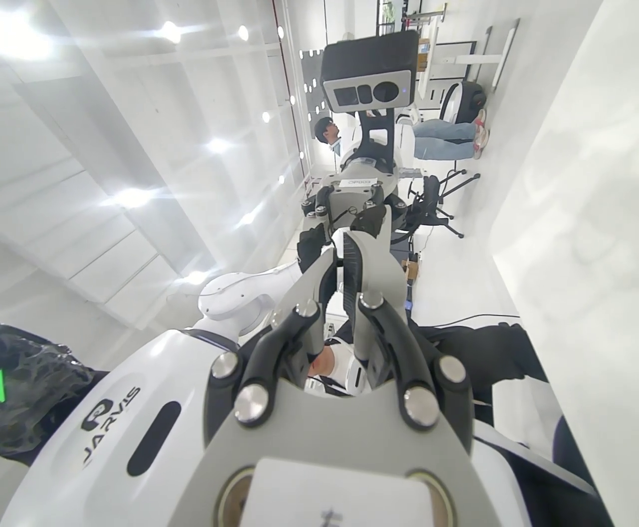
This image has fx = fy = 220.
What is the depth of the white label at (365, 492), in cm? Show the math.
True span ≈ 3.6 cm
Edges: (249, 492), (429, 492)
Span in the image = 429 − 249 = 180 px
Distance = focal length × true span ÷ span in the image = 220 × 3.6 ÷ 180 = 4.4 cm
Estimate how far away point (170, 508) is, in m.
0.250
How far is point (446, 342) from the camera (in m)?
0.768
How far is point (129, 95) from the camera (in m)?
2.425
